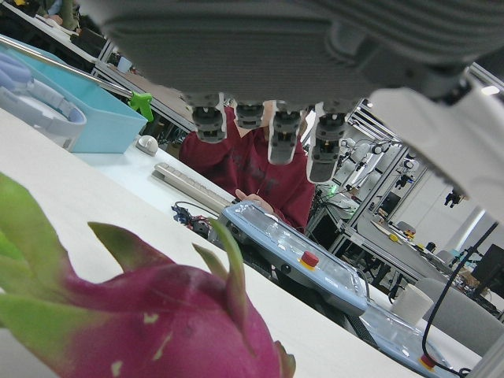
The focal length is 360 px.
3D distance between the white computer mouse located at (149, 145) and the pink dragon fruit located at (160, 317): 37 inches
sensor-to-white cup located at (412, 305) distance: 40 inches
